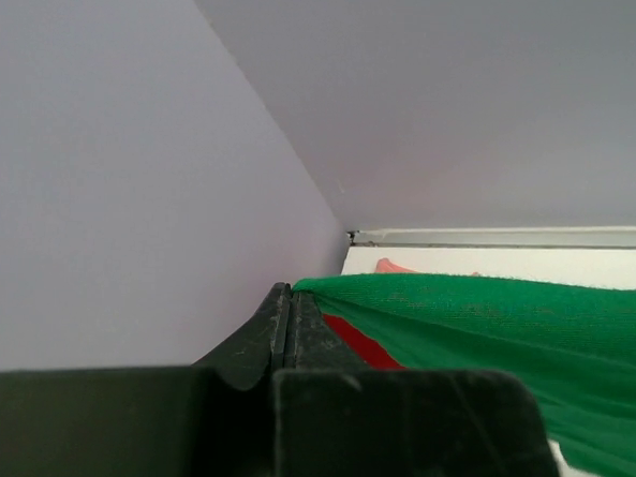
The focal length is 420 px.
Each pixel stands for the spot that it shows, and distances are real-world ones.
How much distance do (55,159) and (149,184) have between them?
0.094 m

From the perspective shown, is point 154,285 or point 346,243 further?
point 346,243

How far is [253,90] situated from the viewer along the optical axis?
570mm

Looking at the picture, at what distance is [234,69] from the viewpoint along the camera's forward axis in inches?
21.16

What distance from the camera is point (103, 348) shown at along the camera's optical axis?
38.4 centimetres

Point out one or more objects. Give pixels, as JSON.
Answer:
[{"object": "salmon-pink t-shirt", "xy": [394, 266]}, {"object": "green t-shirt", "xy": [504, 324]}, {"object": "red strip", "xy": [357, 342]}]

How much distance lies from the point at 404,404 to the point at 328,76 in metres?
0.533

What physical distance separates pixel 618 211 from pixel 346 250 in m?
0.427

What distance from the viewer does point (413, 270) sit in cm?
66.5

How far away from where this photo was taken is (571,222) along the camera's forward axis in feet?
1.976

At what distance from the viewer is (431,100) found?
0.505 metres

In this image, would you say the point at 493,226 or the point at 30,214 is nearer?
the point at 30,214

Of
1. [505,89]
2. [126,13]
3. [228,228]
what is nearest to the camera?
[126,13]

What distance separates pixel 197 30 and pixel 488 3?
31.5cm

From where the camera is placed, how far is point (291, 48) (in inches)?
19.76

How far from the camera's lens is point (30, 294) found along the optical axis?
1.085 feet

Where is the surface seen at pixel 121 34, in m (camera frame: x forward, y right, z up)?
(0.402, -0.190, 0.197)

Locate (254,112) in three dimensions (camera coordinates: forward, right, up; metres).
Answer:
(0.573, -0.086, 0.172)
